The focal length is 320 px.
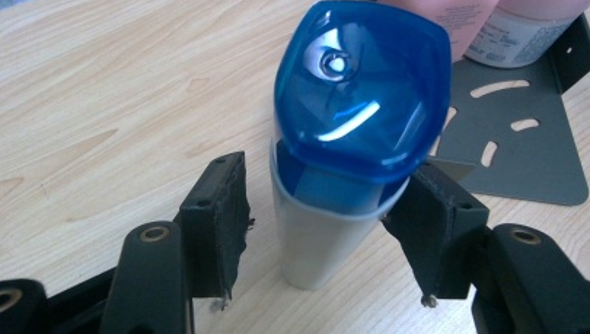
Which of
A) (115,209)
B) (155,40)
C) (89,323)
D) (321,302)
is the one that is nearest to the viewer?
(89,323)

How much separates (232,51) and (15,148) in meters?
0.188

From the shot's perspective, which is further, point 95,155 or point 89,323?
point 95,155

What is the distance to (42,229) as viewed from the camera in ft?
0.687

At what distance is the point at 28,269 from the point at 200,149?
133 millimetres

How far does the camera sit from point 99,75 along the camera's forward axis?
0.887ft

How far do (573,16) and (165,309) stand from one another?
0.322m

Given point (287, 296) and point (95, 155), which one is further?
point (95, 155)

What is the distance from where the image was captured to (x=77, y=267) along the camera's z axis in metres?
0.199

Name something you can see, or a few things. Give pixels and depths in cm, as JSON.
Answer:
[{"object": "upright blue-capped bottle", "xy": [356, 131], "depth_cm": 5.9}]

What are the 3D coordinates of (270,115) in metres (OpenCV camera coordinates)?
(-0.020, -0.041, 0.255)

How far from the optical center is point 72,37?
11.41 inches

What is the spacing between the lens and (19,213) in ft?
0.702

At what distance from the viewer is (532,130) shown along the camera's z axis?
0.251 m

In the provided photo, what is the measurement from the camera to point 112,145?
0.240 metres

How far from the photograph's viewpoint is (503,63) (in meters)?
0.272

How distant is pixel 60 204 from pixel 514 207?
32.0 cm

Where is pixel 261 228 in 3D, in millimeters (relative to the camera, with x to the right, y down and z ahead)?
(-23, 41, 214)
